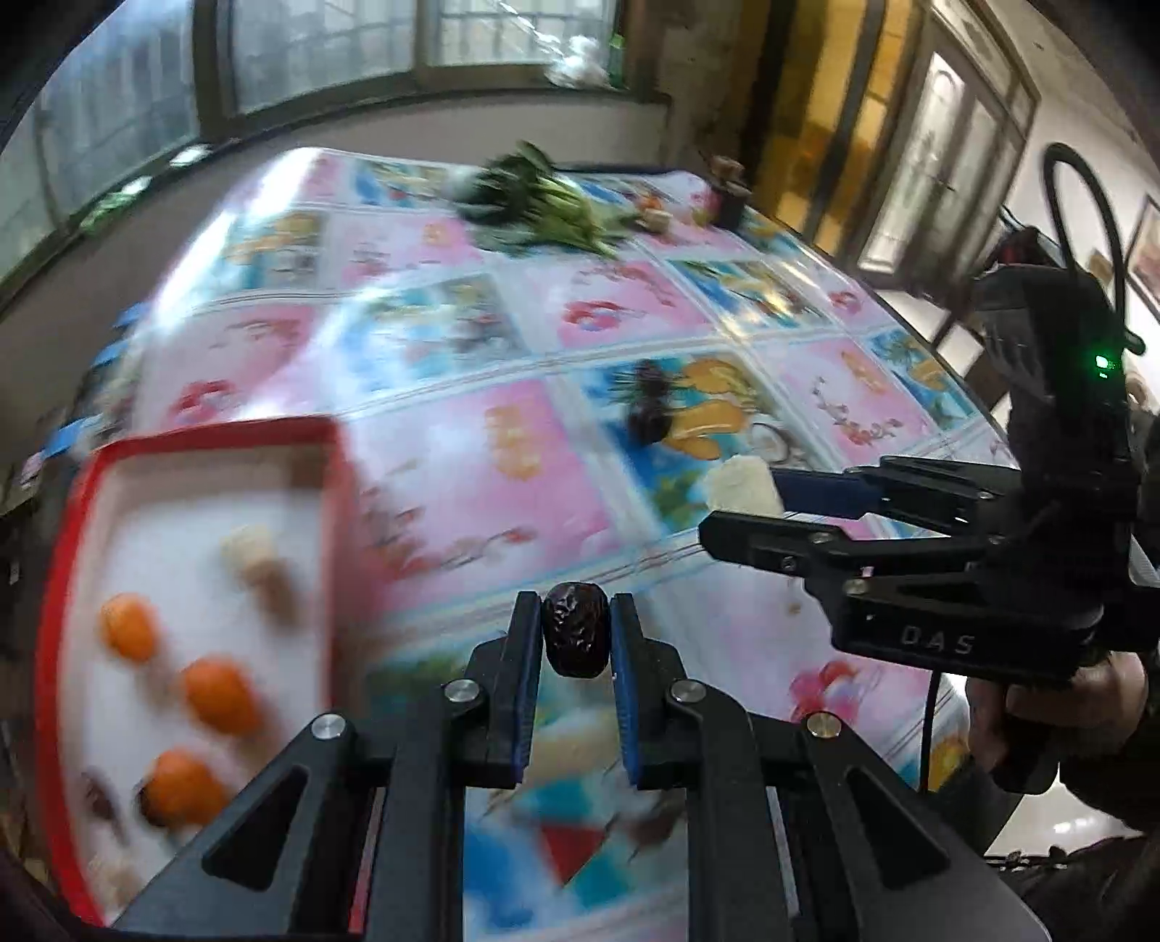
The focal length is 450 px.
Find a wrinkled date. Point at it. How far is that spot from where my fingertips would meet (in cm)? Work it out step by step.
Where the fingertips would meet: at (574, 606), depth: about 13.1 cm
Wrinkled date: at (578, 619), depth: about 11.2 cm
Ahead = object depth - fingertip depth = 11.2 - 13.1 = -1.9 cm
Right of the fingertips: about 0.1 cm
Down from the fingertips: about -0.1 cm
Distance = sqrt(ahead^2 + right^2 + down^2) = sqrt((-1.9)^2 + 0.1^2 + (-0.1)^2) = 1.9 cm
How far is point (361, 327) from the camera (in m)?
0.290
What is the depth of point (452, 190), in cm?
43.5
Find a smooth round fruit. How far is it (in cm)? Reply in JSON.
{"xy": [219, 695], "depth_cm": 11.5}
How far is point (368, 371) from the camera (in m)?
0.264
